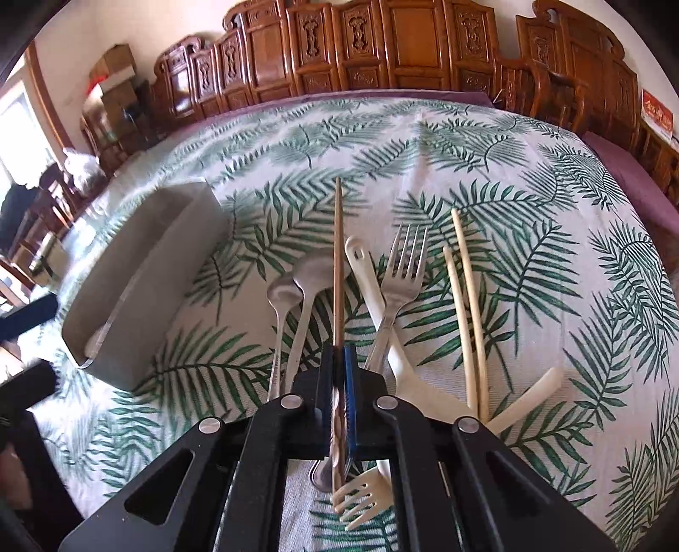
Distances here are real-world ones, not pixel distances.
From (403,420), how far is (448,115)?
470mm

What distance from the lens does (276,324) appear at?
17.4cm

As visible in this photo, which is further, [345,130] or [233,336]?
[345,130]

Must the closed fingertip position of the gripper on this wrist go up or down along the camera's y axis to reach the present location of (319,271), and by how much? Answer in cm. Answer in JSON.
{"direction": "up", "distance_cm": 4.8}

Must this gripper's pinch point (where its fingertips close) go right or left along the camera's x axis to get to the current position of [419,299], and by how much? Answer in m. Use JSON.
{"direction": "right", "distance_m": 0.053}

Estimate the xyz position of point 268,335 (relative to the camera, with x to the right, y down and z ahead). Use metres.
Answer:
(-0.046, 0.033, 0.170)

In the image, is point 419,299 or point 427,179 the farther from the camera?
point 427,179

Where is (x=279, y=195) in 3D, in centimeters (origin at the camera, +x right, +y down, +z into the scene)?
(-6.3, -9.9, 26.6)

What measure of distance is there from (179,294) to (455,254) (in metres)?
0.23

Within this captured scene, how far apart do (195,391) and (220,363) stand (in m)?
0.03

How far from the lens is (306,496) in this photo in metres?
0.11

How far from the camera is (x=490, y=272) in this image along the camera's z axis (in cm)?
16.7

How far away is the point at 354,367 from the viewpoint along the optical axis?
100mm

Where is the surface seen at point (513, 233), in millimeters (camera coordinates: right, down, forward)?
(148, -45, 181)

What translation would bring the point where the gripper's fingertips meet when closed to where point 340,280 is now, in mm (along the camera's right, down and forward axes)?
(1, -40, 17)

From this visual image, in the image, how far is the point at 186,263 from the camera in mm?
202

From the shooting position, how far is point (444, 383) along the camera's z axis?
132 mm

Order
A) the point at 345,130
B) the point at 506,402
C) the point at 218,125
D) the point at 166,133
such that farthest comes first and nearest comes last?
the point at 166,133 → the point at 218,125 → the point at 345,130 → the point at 506,402

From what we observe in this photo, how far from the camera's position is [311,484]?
111 millimetres

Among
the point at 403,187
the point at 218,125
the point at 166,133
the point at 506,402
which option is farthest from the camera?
the point at 166,133

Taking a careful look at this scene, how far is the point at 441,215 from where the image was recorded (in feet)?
0.68

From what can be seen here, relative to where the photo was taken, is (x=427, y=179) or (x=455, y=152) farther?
(x=455, y=152)

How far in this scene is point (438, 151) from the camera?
0.899 feet

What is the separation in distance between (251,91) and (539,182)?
4.617 ft

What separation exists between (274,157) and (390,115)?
211mm

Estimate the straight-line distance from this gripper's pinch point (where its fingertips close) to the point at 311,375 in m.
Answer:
0.03

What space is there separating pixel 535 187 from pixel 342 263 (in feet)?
0.81
